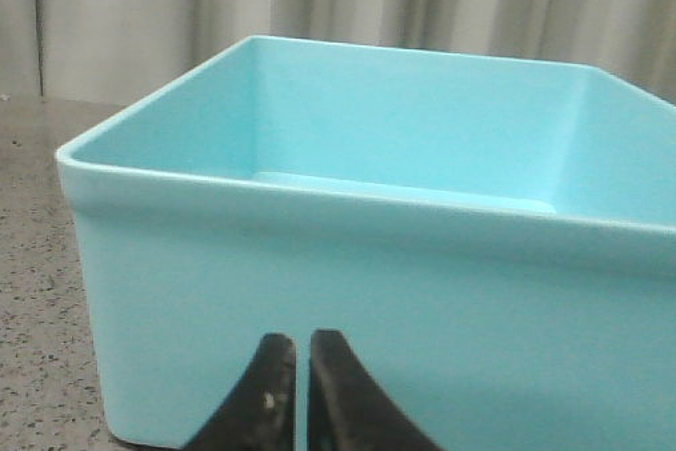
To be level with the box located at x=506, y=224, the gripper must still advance 6.3 centimetres.
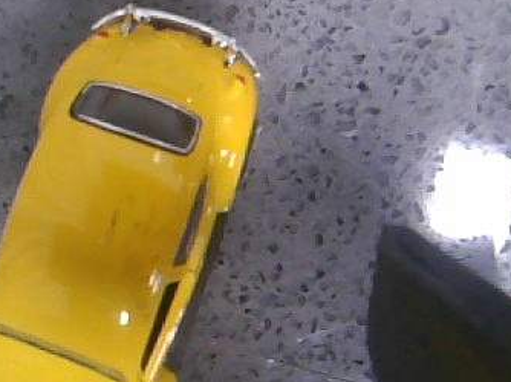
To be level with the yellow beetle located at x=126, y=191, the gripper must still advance 2.8 centimetres.
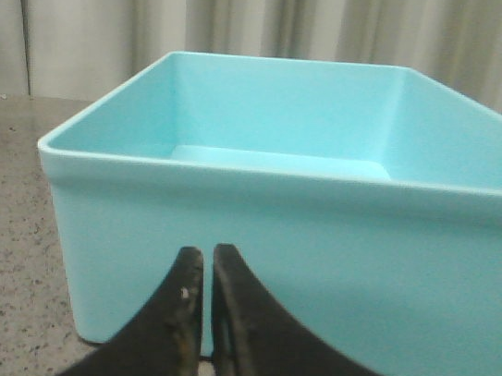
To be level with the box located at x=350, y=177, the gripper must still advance 6.5 centimetres.
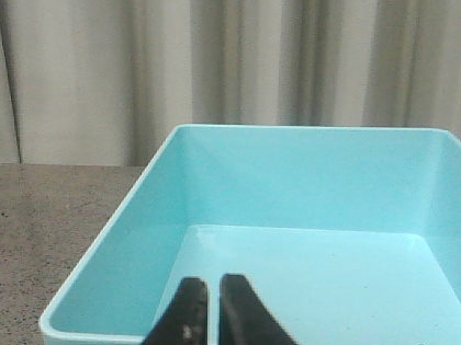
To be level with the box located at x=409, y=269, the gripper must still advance 28.6 centimetres.
